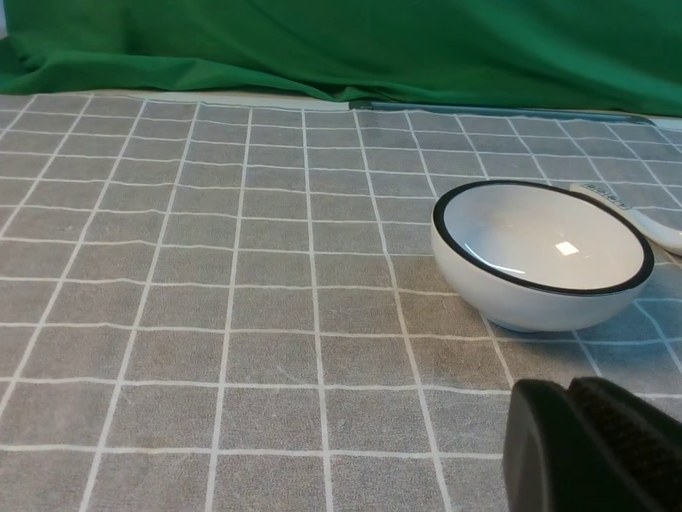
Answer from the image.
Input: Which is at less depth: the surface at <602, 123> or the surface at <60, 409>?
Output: the surface at <60, 409>
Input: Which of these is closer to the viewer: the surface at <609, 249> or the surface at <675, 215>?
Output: the surface at <609, 249>
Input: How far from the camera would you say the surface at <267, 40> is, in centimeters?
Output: 59.6cm
